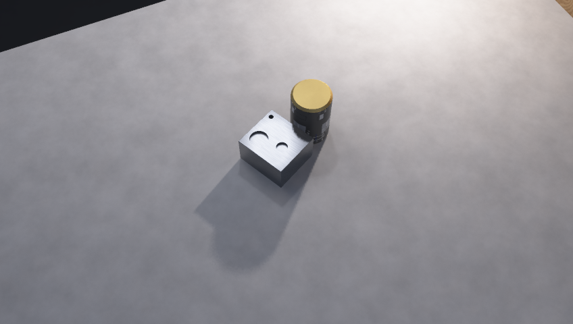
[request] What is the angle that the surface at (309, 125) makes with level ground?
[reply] 90 degrees
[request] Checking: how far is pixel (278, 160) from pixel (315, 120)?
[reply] 9.6 cm
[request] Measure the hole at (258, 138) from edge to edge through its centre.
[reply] 3.4 cm
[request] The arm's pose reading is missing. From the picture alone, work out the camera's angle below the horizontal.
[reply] 59 degrees
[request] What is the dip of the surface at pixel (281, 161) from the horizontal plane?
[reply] 0 degrees
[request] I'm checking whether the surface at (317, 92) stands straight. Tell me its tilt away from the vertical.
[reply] 90 degrees
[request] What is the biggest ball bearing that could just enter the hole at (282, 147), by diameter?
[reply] 2.1 cm
